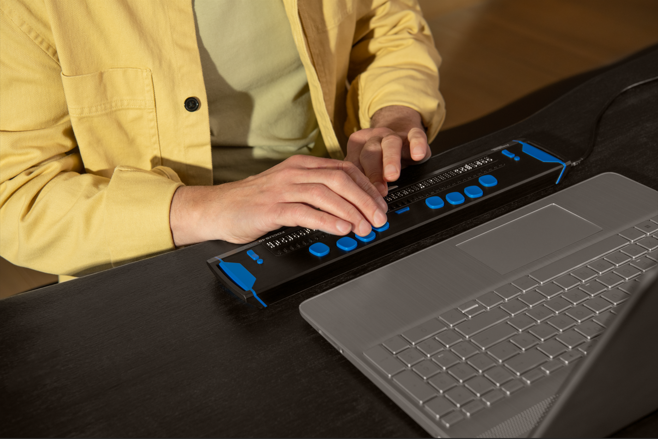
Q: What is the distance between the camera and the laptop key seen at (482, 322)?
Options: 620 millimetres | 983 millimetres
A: 620 millimetres
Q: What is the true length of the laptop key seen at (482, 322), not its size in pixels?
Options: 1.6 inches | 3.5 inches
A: 1.6 inches
